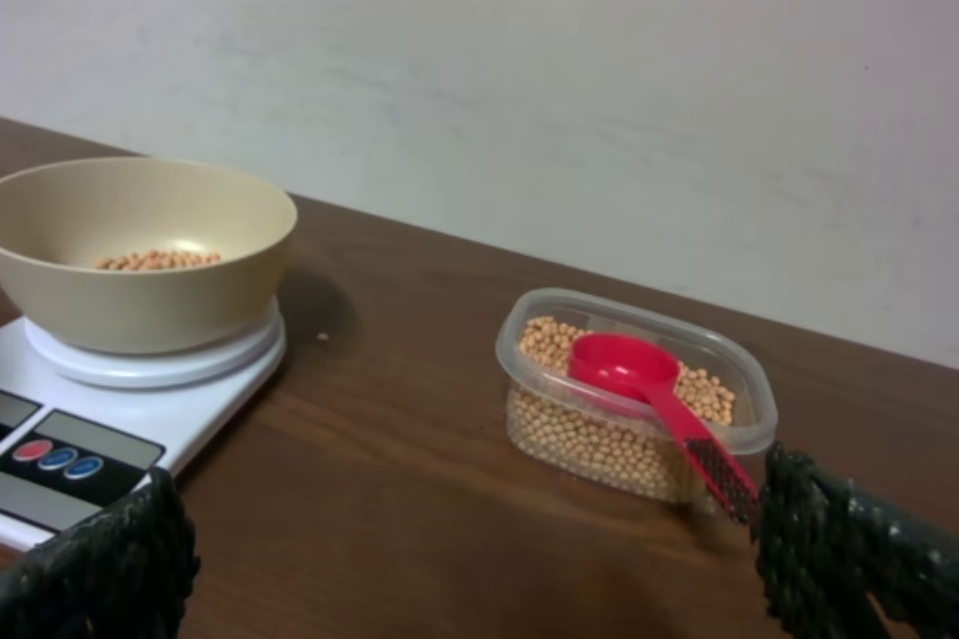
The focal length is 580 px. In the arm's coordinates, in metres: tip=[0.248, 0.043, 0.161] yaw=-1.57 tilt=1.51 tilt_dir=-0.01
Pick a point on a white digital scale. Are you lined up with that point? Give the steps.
White digital scale: at (41, 419)
Spot straight below the gripper: below the image
Error right in the image ≈ -0.189 m
Error up in the image ≈ 0.160 m
Image right, in the arm's axes = (cos(yaw), sin(yaw)) = (cos(-1.57), sin(-1.57)) = (0.001, -1.000)
Image up, in the arm's axes = (-sin(yaw), cos(yaw)) = (1.000, 0.001)
Move = error right × image right + error up × image up = -0.189 × (0.001, -1.000) + 0.160 × (1.000, 0.001) = (0.160, 0.189) m
Goal = tip + move = (0.248, 0.043) + (0.160, 0.189) = (0.408, 0.232) m
Length of the move = √(0.160² + 0.189²) = 0.248 m
Lined up (within 0.02 m)? 0.248 ≥ 0.02, so no
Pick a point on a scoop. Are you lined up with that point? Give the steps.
Scoop: at (620, 364)
Spot straight below the gripper: below the image
Error right in the image ≈ 0.117 m
Error up in the image ≈ 0.235 m
Image right, in the arm's axes = (cos(yaw), sin(yaw)) = (cos(-1.57), sin(-1.57)) = (0.001, -1.000)
Image up, in the arm's axes = (-sin(yaw), cos(yaw)) = (1.000, 0.001)
Move = error right × image right + error up × image up = 0.117 × (0.001, -1.000) + 0.235 × (1.000, 0.001) = (0.235, -0.117) m
Goal = tip + move = (0.248, 0.043) + (0.235, -0.117) = (0.483, -0.074) m
Length of the move = √(0.235² + (-0.117)²) = 0.263 m
Lined up (within 0.02 m)? 0.263 ≥ 0.02, so no
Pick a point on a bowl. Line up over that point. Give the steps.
Bowl: at (64, 213)
Spot straight below the gripper: below the image
Error right in the image ≈ -0.240 m
Error up in the image ≈ 0.279 m
Image right, in the arm's axes = (cos(yaw), sin(yaw)) = (cos(-1.57), sin(-1.57)) = (0.001, -1.000)
Image up, in the arm's axes = (-sin(yaw), cos(yaw)) = (1.000, 0.001)
Move = error right × image right + error up × image up = -0.240 × (0.001, -1.000) + 0.279 × (1.000, 0.001) = (0.279, 0.240) m
Goal = tip + move = (0.248, 0.043) + (0.279, 0.240) = (0.527, 0.283) m
Length of the move = √(0.279² + 0.240²) = 0.368 m
Lined up already (within 0.02 m)? 0.368 ≥ 0.02, so no
